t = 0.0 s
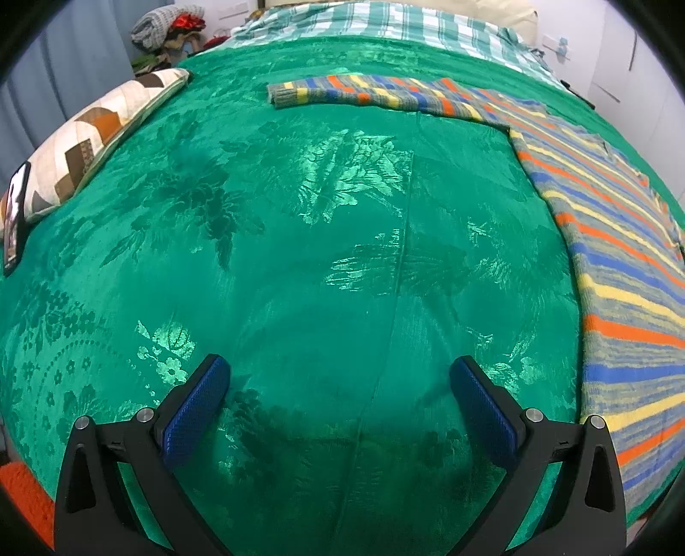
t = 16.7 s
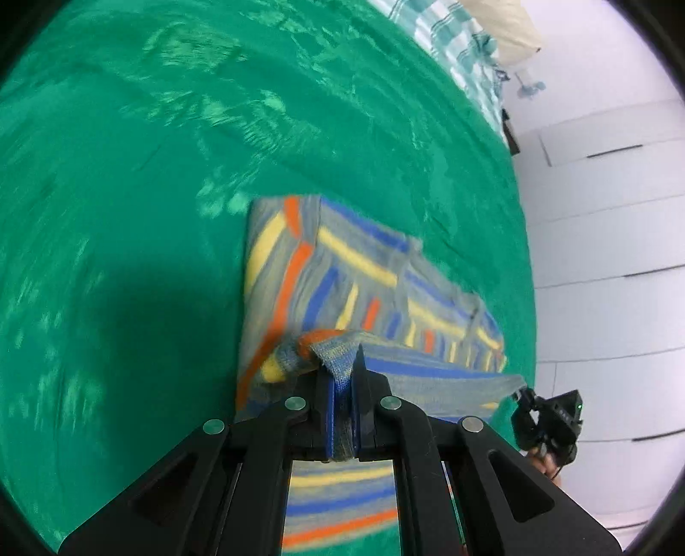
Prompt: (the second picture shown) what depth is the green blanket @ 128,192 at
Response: 10.7cm

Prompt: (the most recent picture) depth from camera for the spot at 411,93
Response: 30.3cm

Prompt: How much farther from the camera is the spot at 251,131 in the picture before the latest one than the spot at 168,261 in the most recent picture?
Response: 3.9cm

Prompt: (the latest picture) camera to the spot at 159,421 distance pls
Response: 10.5cm

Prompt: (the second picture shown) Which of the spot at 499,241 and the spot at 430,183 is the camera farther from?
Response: the spot at 499,241

